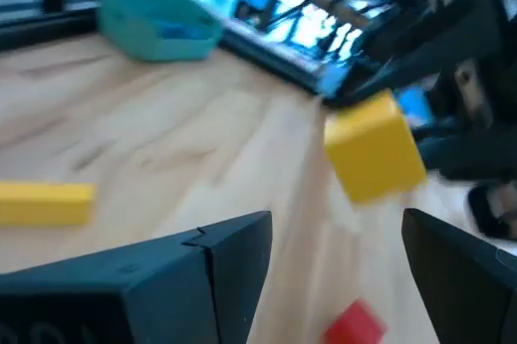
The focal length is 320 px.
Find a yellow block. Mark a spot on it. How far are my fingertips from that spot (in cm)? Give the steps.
Where the fingertips would meet: pixel (337, 224), depth ≈ 11.0 cm
Yellow block: pixel (369, 141), depth ≈ 11.6 cm
Ahead = object depth - fingertip depth = 11.6 - 11.0 = 0.6 cm
Right of the fingertips ≈ 1.2 cm
Down from the fingertips ≈ -2.9 cm
Distance = √(ahead² + right² + down²) = √(0.6² + 1.2² + (-2.9)²) = 3.2 cm
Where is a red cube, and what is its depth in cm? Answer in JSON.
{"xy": [358, 328], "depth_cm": 22.6}
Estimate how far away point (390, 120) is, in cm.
11.2
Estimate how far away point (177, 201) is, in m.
0.276
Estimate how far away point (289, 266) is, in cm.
27.7
